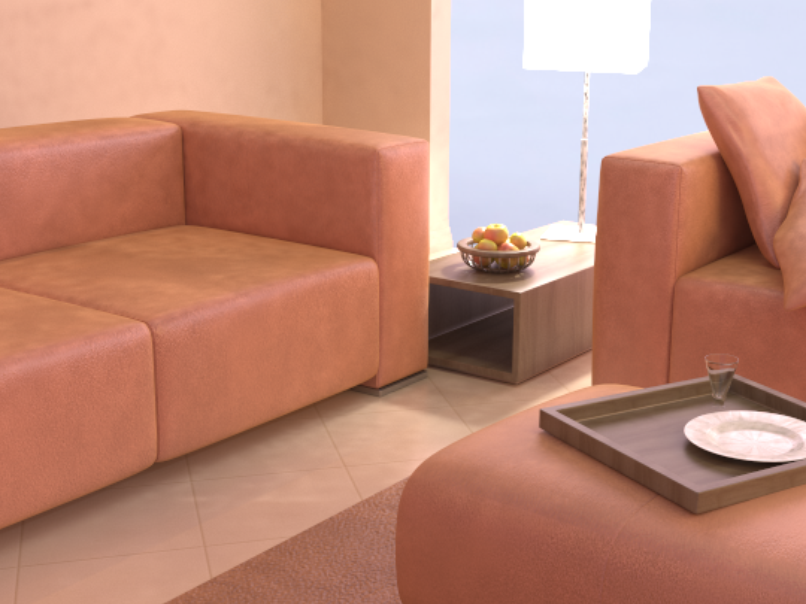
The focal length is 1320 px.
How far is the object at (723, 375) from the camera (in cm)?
239.5
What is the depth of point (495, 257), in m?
3.72
